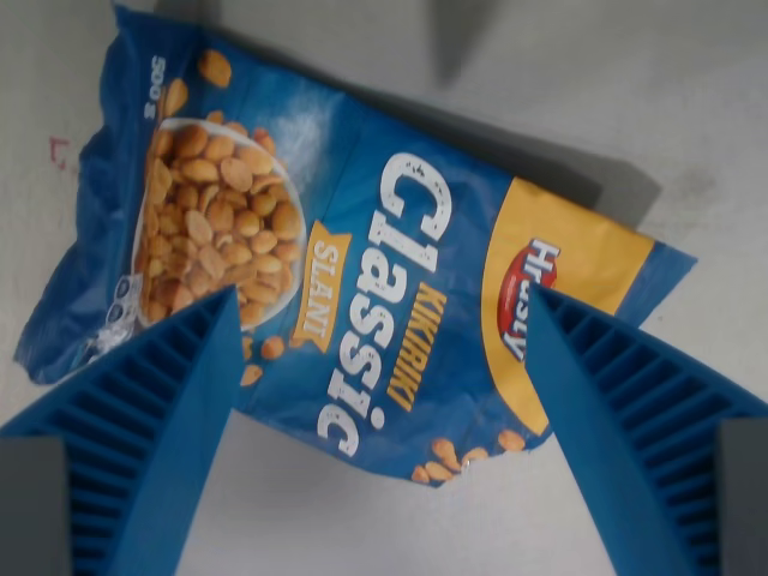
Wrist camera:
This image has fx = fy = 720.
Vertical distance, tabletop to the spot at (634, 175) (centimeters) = 0.0
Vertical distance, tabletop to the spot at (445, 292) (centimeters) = 2.1
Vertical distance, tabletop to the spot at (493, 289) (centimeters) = 2.5
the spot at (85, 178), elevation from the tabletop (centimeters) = 3.2
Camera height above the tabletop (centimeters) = 28.0
